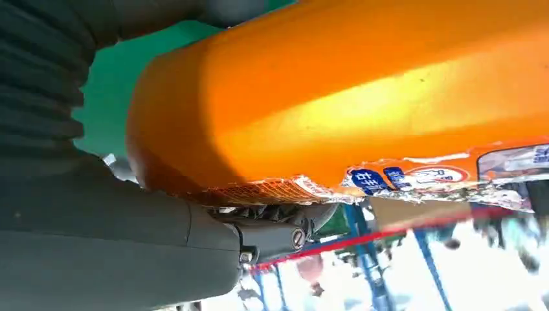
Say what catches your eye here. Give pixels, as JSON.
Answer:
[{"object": "orange bottle", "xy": [336, 84]}]

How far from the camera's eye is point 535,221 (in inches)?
123.13
